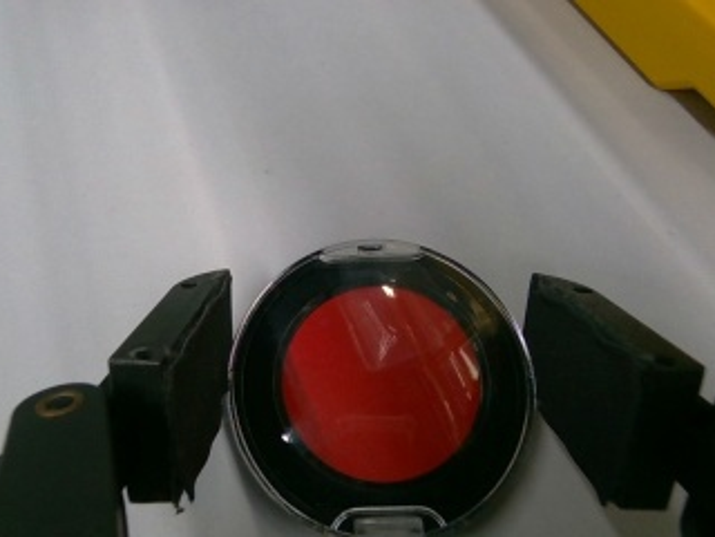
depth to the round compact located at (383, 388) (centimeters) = 8
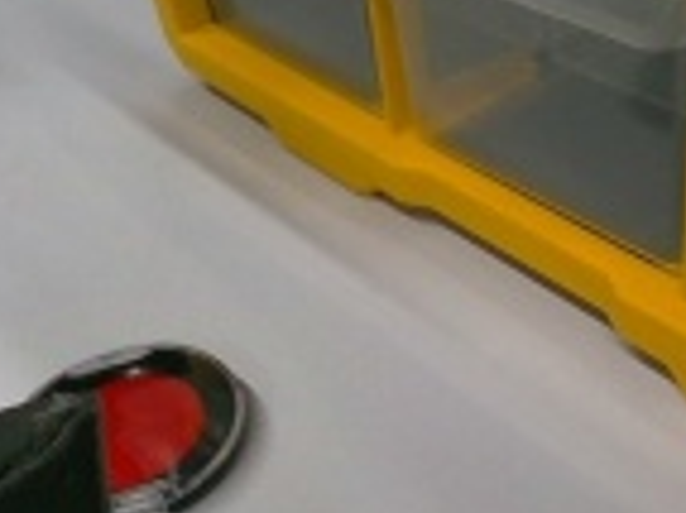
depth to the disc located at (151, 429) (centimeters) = 28
